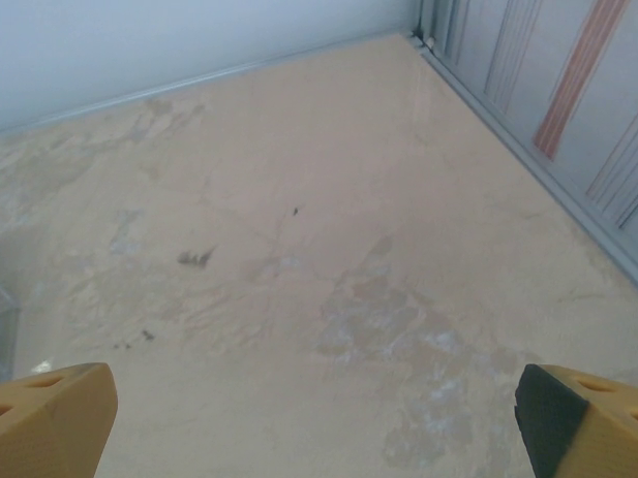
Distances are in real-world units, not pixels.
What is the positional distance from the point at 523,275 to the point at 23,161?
530mm

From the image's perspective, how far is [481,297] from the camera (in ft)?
1.022

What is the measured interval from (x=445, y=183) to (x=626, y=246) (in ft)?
0.520

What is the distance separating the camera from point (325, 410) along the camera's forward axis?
272 millimetres

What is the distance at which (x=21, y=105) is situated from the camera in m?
0.557

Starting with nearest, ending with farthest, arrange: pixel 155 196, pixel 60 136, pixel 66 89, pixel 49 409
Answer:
pixel 49 409
pixel 155 196
pixel 60 136
pixel 66 89

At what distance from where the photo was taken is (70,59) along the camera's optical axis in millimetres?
533

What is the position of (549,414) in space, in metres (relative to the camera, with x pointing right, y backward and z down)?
(0.047, -0.083, 0.036)

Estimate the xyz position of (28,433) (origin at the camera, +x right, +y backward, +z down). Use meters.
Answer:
(-0.049, -0.068, 0.033)

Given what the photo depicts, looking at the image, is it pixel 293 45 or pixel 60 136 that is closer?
pixel 60 136

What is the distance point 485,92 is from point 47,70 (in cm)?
57.8

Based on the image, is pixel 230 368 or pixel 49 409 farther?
pixel 230 368

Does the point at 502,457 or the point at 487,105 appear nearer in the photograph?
the point at 502,457

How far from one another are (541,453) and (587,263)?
0.288 metres

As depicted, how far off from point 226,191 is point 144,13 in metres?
0.305

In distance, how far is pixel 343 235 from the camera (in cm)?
35.6

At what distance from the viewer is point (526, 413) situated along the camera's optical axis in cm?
9.2

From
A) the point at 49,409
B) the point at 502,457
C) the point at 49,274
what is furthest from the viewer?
the point at 49,274

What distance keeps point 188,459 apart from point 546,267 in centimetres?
29.6

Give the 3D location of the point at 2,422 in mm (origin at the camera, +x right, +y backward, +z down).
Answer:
(-52, -66, 30)

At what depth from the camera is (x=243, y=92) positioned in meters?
0.500

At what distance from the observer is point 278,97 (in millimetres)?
486

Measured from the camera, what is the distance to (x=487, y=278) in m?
0.321
